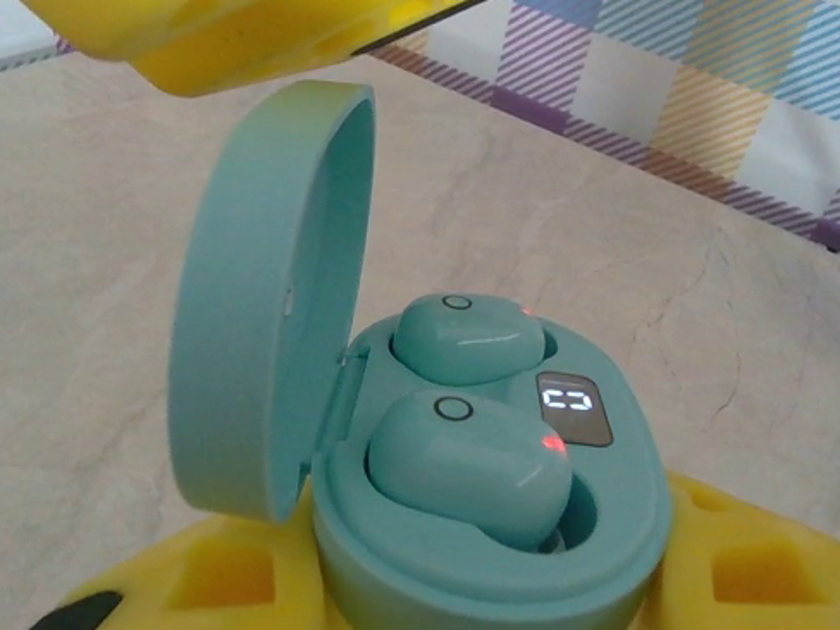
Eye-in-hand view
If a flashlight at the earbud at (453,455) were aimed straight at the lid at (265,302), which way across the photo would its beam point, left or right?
left
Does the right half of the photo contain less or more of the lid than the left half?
less
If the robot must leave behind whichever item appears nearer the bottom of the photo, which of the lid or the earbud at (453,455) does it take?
the lid
